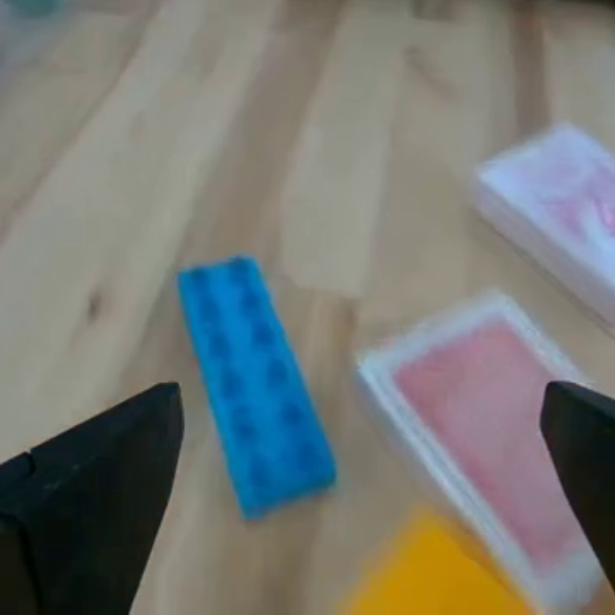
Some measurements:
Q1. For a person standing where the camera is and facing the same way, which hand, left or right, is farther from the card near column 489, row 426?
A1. Left

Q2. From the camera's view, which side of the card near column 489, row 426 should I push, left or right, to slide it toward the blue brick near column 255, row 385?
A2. Right

